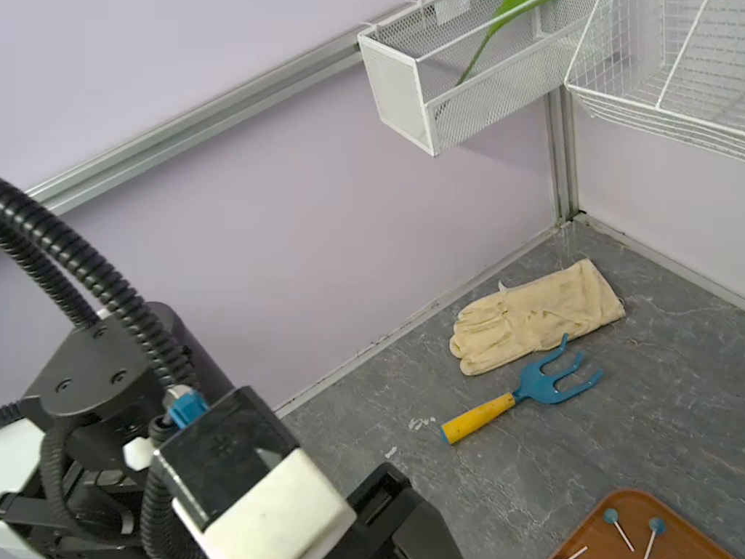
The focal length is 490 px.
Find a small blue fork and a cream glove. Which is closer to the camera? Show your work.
Small blue fork: pixel (534, 386), depth ≈ 64.5 cm
Cream glove: pixel (514, 323), depth ≈ 72.7 cm
Compare the depths: 64.5 < 72.7
Closer to the camera: small blue fork
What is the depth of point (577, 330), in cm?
68.5
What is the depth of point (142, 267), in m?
0.599
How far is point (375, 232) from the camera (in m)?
0.733
